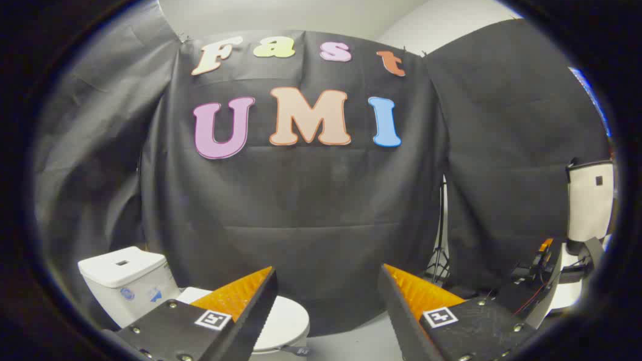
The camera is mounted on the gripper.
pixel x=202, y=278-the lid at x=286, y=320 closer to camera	The lid at x=286, y=320
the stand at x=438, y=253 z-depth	93 cm
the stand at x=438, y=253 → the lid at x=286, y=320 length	93 cm
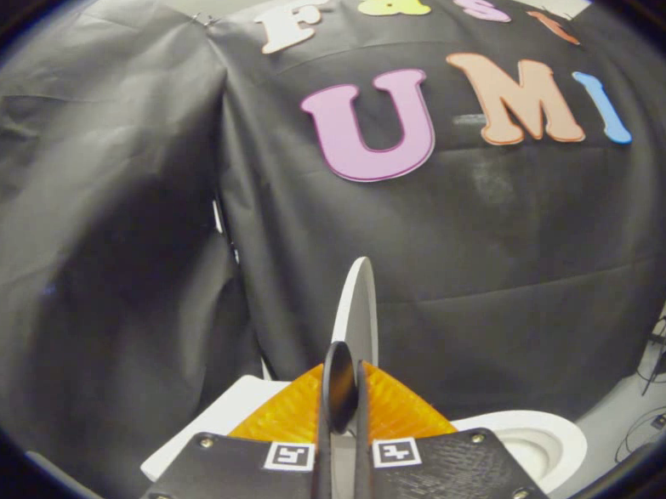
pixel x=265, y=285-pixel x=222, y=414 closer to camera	Pixel x=222, y=414
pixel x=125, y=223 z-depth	32 cm
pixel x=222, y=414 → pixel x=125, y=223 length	35 cm
